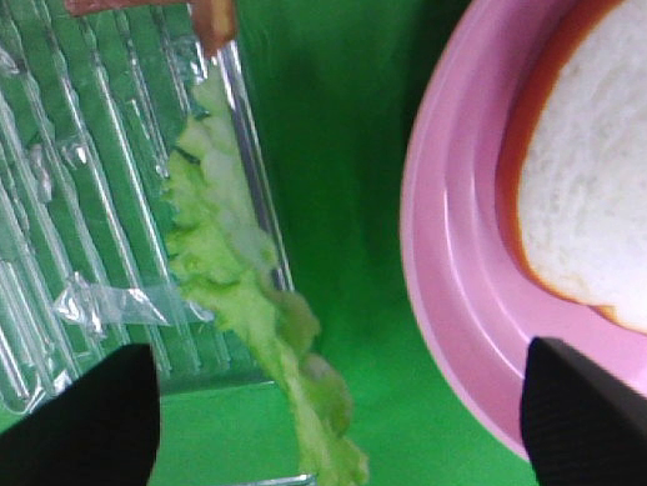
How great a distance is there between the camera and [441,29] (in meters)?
0.173

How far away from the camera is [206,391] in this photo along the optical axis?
0.750 ft

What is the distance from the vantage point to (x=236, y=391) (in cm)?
22.8

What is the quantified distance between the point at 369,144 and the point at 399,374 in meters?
0.085

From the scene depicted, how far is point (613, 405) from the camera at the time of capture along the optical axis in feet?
0.298

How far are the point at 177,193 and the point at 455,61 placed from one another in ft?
0.306

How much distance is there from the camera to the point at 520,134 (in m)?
0.170

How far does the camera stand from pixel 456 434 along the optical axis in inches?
9.07

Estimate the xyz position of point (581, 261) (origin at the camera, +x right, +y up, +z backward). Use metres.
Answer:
(0.074, -0.005, -0.175)

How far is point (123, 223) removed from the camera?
20.3 cm

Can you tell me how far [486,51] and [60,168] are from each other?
13.4 cm

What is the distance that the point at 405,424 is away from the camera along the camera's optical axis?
0.754ft

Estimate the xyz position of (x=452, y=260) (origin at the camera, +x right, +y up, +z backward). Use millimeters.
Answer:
(39, -5, -187)

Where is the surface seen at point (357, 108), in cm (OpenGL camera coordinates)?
(1.0, 4.1, -18.4)

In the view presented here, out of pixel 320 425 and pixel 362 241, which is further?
pixel 362 241

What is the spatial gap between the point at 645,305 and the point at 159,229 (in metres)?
0.151

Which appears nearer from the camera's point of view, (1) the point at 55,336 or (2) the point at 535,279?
(2) the point at 535,279

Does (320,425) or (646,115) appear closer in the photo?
(320,425)

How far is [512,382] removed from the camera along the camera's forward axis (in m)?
0.201

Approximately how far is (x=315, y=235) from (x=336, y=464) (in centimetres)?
8.8

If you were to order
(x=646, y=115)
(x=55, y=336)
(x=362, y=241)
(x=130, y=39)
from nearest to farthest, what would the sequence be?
(x=646, y=115), (x=130, y=39), (x=362, y=241), (x=55, y=336)

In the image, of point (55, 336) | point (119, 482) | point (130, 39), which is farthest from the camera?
point (55, 336)

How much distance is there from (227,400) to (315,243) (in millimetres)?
71
